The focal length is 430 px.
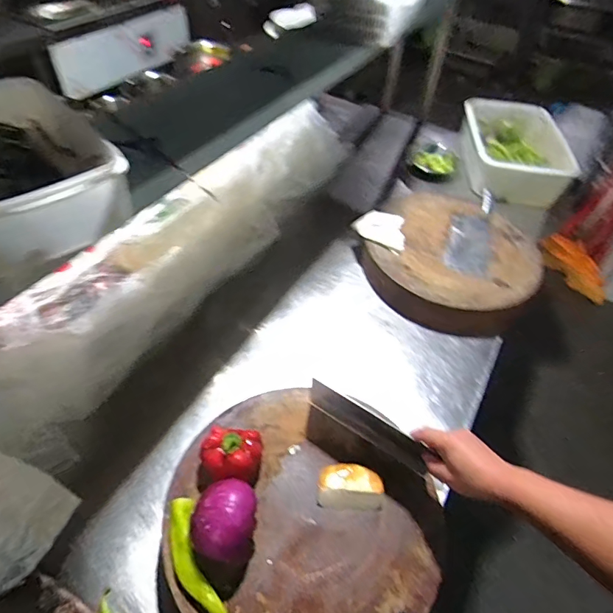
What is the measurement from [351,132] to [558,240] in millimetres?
1176

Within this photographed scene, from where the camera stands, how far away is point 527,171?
48.24 inches

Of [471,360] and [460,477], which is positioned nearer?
[460,477]

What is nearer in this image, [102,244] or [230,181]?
[102,244]

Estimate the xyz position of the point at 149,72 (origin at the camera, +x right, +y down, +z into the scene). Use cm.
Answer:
(-56.2, -83.5, 153.9)

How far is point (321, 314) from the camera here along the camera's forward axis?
102.0cm

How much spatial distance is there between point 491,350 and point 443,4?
116.2 centimetres

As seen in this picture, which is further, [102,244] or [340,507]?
[102,244]

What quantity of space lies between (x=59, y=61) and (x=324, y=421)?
2.463 meters

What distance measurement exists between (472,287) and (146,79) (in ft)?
4.397

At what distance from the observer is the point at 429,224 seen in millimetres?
1130

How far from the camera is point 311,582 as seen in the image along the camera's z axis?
59.1 cm

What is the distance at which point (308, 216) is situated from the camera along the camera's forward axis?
1228mm

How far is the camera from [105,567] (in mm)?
639

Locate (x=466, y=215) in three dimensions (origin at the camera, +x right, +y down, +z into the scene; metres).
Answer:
(0.429, -0.244, 1.155)

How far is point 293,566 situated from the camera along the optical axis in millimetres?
603

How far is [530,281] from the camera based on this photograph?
0.997m

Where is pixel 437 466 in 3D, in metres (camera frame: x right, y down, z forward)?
(0.179, 0.220, 0.591)

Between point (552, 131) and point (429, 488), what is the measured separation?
1.146 meters

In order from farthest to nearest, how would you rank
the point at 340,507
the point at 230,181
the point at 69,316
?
the point at 230,181 → the point at 69,316 → the point at 340,507

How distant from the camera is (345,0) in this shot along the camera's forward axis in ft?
2.964

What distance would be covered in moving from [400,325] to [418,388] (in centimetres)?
16.5

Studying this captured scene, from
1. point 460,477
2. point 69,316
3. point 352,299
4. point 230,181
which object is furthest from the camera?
point 230,181
